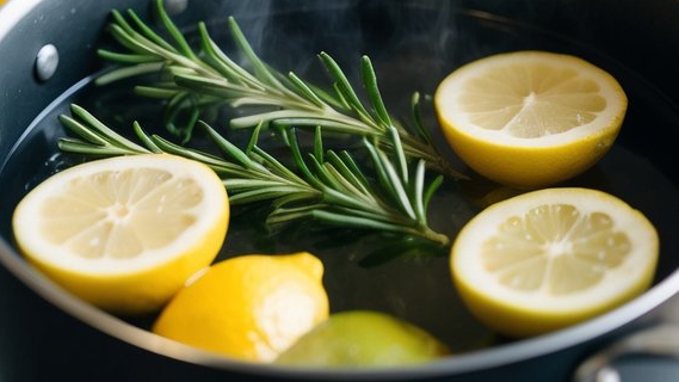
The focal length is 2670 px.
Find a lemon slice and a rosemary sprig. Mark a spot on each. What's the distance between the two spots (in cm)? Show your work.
Lemon slice: at (125, 229), depth ≈ 77.4 cm
Rosemary sprig: at (292, 178), depth ≈ 81.4 cm
Offset in the image plane ≈ 4.9 cm
Depth offset = 81.4 − 77.4 = 4.0 cm
Total distance = √(offset in the image plane² + depth offset²) = √(4.9² + 4.0²) = 6.3 cm
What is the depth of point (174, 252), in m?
0.765
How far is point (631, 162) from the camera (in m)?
0.838
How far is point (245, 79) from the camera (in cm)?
85.6
